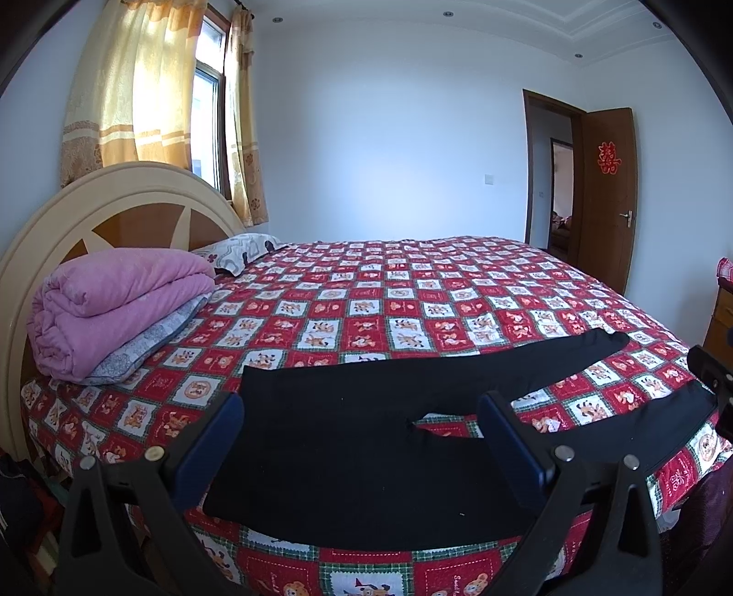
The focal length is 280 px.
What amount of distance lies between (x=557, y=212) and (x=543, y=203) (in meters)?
0.402

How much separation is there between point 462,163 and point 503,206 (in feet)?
1.849

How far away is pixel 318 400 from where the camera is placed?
391mm

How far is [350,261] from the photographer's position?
3.761 feet

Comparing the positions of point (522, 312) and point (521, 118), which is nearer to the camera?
point (522, 312)

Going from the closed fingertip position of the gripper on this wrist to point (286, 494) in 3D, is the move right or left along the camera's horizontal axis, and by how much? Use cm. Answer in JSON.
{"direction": "left", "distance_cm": 7.8}

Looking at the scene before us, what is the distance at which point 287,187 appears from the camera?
2252 millimetres

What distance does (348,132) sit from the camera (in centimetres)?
204.5

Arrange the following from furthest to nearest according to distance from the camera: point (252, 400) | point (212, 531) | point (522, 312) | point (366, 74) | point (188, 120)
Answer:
point (366, 74) → point (188, 120) → point (522, 312) → point (252, 400) → point (212, 531)

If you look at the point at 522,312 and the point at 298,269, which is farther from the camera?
the point at 298,269

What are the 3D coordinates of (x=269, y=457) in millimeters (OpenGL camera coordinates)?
(-105, -172, -291)

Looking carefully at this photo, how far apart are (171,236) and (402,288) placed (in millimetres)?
1024

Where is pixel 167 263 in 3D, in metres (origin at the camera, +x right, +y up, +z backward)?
(-0.490, 0.126, -0.593)

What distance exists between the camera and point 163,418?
0.345 meters

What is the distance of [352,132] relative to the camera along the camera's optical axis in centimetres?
204.4

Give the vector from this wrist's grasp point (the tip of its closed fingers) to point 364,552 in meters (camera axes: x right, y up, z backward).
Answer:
(0.007, -0.204, -0.074)

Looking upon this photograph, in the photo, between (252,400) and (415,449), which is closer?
(415,449)

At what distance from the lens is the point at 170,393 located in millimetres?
400

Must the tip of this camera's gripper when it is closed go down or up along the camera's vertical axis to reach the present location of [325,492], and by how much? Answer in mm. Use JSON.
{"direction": "down", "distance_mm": 159}

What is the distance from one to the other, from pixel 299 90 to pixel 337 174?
0.909 meters

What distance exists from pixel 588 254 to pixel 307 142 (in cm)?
302.5

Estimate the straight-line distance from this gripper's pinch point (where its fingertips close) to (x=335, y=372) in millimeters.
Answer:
335

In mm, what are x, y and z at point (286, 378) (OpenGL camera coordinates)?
(-116, -106, -437)

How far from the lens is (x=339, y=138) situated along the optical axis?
81.47 inches

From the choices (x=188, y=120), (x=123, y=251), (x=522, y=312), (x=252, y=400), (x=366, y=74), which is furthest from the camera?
(x=366, y=74)

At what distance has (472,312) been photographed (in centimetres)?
68.7

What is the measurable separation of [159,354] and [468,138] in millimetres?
2652
